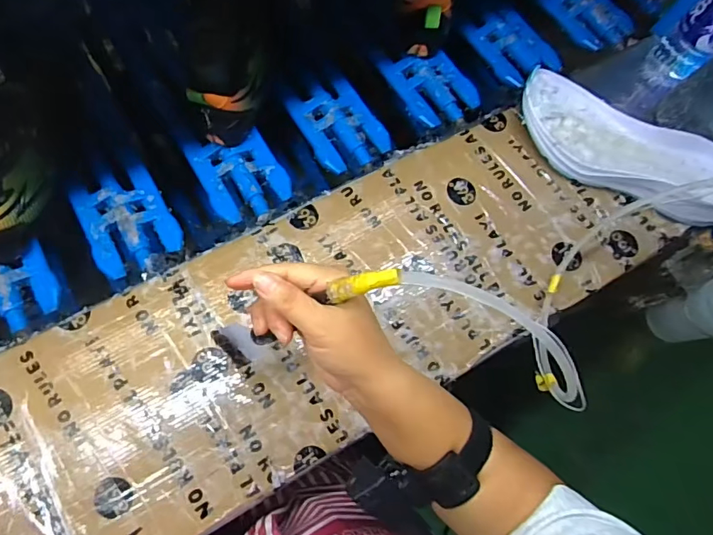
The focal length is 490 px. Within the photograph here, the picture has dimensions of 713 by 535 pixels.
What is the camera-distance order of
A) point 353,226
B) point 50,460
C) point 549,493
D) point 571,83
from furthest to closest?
1. point 571,83
2. point 353,226
3. point 50,460
4. point 549,493

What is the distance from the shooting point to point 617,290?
77.1 cm

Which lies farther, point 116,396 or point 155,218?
point 155,218

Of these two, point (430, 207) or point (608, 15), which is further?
point (608, 15)

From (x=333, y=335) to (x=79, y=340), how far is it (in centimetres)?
28.2

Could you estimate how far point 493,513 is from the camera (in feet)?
1.160

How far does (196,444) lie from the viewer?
429 millimetres

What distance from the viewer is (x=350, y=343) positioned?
0.314 metres

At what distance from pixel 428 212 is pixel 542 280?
14.1cm

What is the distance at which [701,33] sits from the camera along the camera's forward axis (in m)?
0.609

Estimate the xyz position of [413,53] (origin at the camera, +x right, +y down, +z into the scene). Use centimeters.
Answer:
(7.3, -28.2, 65.9)

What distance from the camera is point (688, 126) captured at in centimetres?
61.4

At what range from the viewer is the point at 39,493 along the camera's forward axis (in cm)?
39.4

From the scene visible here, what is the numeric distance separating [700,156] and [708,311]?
8.02 inches

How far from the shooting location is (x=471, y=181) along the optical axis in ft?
1.894

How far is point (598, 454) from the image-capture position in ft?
4.342

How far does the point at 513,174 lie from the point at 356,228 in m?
0.203

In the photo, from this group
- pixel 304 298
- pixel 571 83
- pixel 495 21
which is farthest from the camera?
pixel 495 21

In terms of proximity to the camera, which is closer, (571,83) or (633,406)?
(571,83)

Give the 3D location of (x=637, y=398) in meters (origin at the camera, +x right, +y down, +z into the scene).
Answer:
(0.566, 0.268, 1.046)

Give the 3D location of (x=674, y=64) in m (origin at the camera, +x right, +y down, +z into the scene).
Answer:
(0.401, -0.258, 0.669)

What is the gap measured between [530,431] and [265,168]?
1133 millimetres

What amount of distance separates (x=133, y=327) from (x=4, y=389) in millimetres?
124
